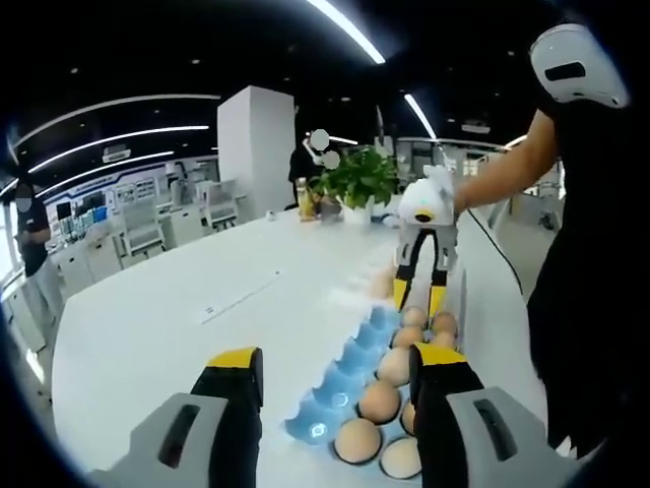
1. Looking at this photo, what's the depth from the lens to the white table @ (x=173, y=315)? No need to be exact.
Roughly 34 cm from the viewpoint.
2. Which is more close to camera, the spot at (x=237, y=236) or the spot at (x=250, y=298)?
The spot at (x=250, y=298), by the look of it.
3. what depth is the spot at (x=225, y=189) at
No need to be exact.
248 cm or so.
